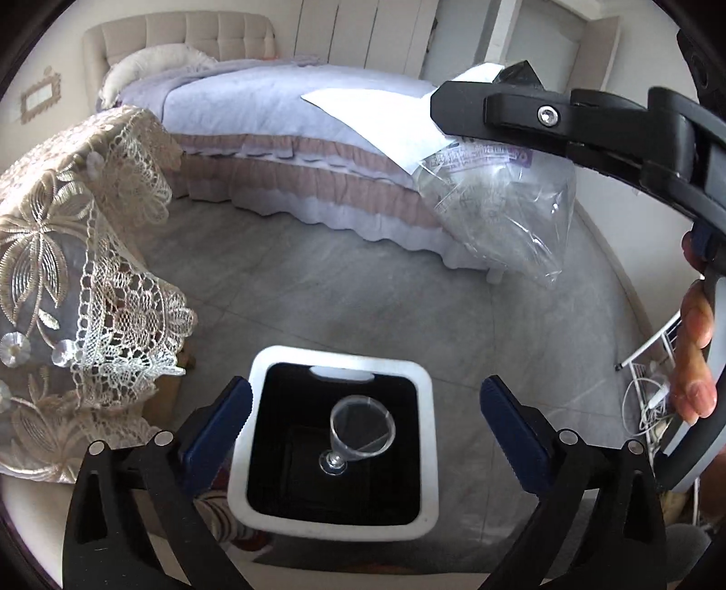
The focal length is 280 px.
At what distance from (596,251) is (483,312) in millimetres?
1439

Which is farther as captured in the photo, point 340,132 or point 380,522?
point 340,132

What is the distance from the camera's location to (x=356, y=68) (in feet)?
4.69

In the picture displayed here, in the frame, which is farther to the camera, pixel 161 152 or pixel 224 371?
pixel 224 371

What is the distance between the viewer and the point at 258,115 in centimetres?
66.0

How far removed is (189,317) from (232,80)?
94.7 cm

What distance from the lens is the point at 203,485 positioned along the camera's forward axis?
0.06 meters

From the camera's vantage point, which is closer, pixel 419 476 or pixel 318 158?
pixel 419 476

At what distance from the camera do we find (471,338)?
2.454 feet

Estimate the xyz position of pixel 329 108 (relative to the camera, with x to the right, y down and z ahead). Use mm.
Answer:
(-14, -76, 89)

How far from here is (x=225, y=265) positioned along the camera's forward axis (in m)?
0.78

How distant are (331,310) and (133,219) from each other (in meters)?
0.58

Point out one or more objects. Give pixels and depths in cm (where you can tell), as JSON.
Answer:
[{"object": "clear plastic goblet", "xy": [358, 433]}, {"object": "bed", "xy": [272, 113], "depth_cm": 65.1}, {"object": "bin", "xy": [426, 427], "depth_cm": 28.5}]

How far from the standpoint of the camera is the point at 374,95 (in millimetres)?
82

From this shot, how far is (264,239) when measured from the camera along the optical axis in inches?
34.40

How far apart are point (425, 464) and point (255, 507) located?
7.18 inches

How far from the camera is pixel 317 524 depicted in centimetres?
20.0

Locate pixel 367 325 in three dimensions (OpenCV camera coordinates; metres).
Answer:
(0.008, 0.056, 0.721)
